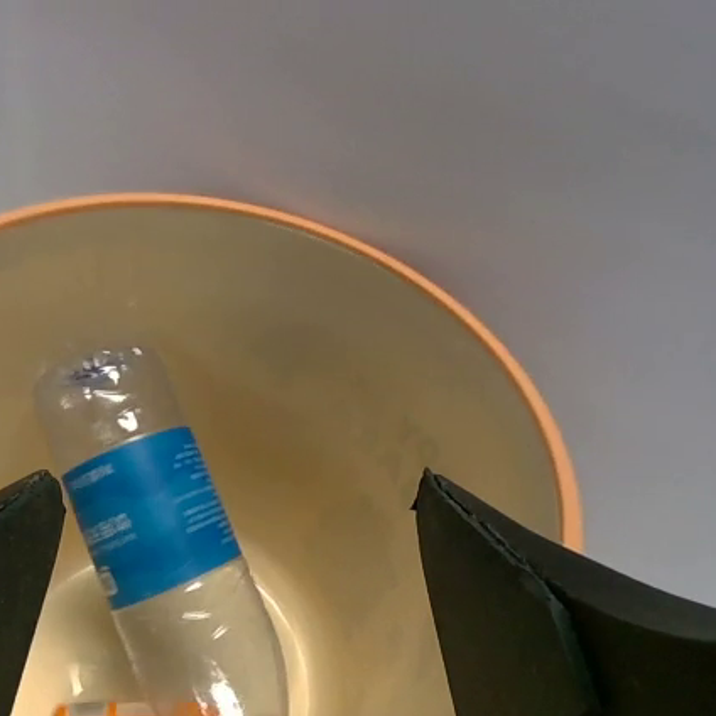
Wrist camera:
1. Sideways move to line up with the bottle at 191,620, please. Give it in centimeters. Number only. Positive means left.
2.2
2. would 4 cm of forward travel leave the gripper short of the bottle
no
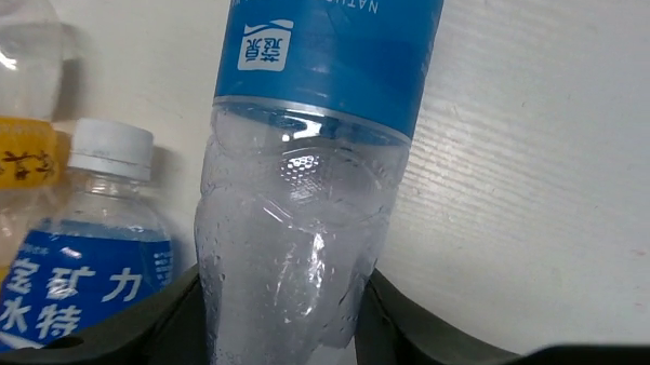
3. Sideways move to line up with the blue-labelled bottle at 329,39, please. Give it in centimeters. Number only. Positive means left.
-1.2
